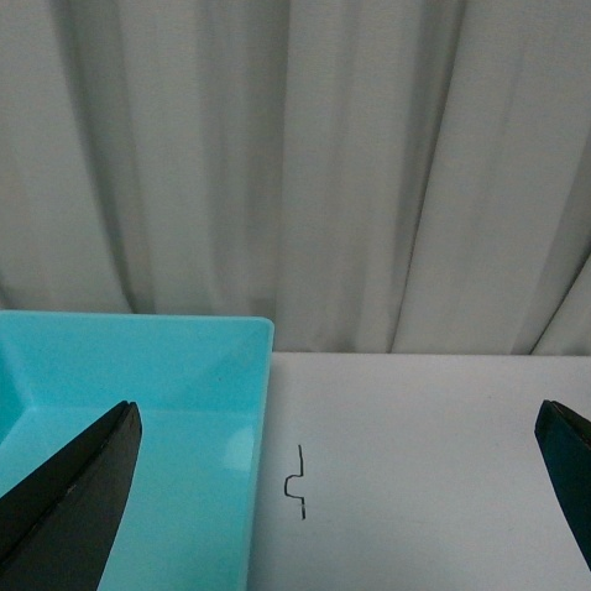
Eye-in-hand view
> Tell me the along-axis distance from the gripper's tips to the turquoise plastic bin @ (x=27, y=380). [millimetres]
271
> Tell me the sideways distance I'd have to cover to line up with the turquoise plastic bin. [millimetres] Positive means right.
-242
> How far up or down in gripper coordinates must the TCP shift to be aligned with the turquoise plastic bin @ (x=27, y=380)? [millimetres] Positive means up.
-214
